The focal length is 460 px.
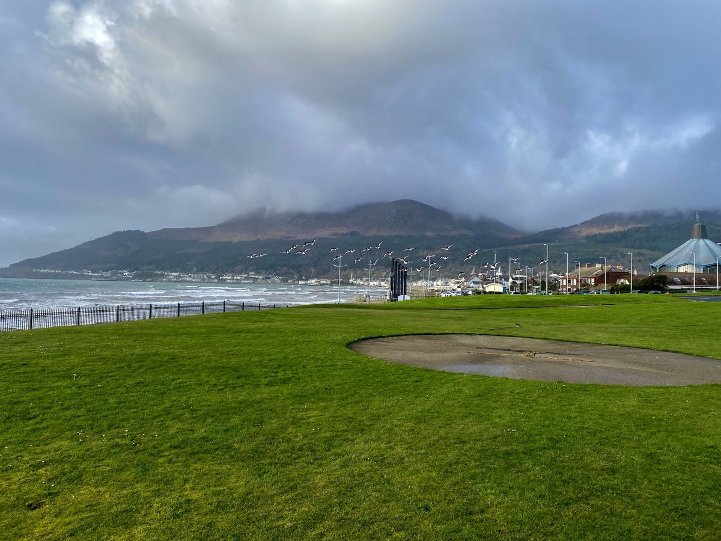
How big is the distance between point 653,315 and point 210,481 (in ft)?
116

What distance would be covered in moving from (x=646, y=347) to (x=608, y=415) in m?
12.0

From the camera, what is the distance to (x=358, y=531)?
485 cm

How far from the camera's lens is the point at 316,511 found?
5.21 meters

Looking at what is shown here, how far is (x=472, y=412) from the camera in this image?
8773 millimetres

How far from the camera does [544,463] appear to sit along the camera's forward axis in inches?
257

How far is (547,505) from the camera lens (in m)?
5.43

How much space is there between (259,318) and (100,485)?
22259mm

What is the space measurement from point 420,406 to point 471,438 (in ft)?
6.25

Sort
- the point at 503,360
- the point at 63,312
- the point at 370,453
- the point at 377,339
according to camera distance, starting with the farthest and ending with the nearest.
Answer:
the point at 63,312 > the point at 377,339 > the point at 503,360 > the point at 370,453

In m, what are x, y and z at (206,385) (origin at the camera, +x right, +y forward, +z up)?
(-3.49, 10.50, -2.59)

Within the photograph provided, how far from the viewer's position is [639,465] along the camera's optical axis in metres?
6.48

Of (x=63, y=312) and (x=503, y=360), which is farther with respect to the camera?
(x=63, y=312)

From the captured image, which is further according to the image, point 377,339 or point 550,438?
point 377,339

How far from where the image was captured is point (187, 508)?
17.3ft

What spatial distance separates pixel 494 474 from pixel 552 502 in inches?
32.0

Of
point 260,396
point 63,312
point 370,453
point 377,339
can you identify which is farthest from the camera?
point 63,312

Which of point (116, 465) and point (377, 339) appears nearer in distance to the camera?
point (116, 465)

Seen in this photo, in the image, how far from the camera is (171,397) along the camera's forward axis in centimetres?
948

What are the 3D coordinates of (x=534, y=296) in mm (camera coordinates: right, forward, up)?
(25638, 68438, -3764)

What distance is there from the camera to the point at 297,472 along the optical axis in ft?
20.2

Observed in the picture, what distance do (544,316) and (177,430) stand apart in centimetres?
3322

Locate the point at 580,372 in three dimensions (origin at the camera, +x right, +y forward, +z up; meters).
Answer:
(6.26, 13.23, -2.90)
